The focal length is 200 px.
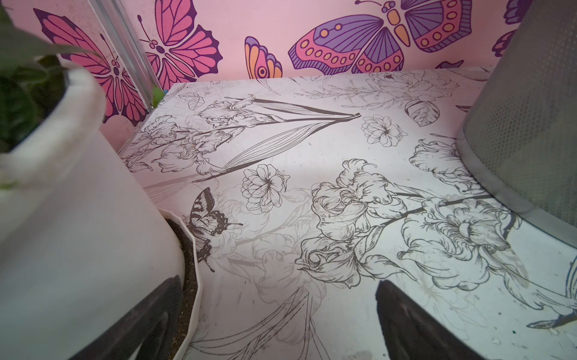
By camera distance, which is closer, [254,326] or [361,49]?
[254,326]

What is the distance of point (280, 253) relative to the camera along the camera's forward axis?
18.1 cm

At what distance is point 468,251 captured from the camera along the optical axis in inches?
6.69

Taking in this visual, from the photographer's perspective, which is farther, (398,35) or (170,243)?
(398,35)

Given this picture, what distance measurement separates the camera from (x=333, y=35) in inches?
14.26

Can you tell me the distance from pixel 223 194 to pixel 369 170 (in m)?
0.168

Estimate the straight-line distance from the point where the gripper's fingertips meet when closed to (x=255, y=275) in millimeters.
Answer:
82

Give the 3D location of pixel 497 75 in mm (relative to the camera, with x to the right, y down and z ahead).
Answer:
(211, -91, 195)

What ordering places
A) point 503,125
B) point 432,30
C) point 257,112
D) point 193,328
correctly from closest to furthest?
point 193,328 < point 503,125 < point 257,112 < point 432,30

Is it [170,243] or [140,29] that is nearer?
[170,243]

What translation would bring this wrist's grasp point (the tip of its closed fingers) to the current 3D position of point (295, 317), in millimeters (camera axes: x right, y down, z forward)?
(12, 48, 55)

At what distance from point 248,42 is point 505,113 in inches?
14.63

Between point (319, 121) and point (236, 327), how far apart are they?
9.90 inches

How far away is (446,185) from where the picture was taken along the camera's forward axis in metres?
0.213

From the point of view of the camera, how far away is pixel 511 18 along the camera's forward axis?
33.2 cm

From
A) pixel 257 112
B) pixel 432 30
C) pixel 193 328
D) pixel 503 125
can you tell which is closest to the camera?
pixel 193 328

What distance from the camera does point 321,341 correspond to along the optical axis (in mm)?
140

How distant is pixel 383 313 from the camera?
92mm

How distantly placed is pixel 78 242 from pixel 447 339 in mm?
132

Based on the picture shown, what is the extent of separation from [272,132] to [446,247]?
0.742ft

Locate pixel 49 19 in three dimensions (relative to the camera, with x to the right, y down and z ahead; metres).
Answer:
(-0.298, -0.192, 0.262)

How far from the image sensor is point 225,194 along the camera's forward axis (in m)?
0.226

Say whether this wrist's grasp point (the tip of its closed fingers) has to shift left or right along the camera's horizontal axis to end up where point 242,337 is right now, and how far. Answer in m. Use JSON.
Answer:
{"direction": "left", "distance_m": 0.026}

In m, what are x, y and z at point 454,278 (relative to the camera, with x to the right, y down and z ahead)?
(0.138, 0.075, 0.158)

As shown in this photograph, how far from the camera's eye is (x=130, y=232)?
10.9cm

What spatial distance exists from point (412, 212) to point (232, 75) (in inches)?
15.32

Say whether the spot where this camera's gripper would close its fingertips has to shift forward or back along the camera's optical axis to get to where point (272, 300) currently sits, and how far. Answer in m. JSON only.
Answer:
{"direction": "forward", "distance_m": 0.062}
